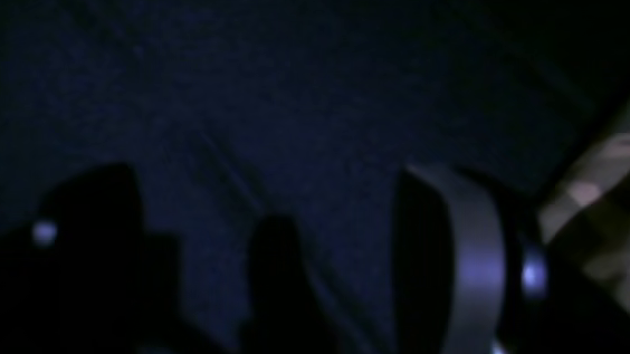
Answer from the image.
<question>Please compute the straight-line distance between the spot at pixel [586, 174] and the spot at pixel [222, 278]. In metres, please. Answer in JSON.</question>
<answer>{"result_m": 0.131}</answer>
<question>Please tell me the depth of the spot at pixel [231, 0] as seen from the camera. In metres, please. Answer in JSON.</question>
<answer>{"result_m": 0.240}</answer>
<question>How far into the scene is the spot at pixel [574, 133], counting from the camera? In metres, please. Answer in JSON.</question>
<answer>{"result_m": 0.226}</answer>
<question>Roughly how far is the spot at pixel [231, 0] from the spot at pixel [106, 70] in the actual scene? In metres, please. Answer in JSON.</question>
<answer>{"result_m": 0.055}</answer>
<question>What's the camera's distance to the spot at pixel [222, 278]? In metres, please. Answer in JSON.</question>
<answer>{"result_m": 0.211}</answer>
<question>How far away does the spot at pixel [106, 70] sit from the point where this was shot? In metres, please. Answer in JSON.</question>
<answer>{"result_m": 0.233}</answer>
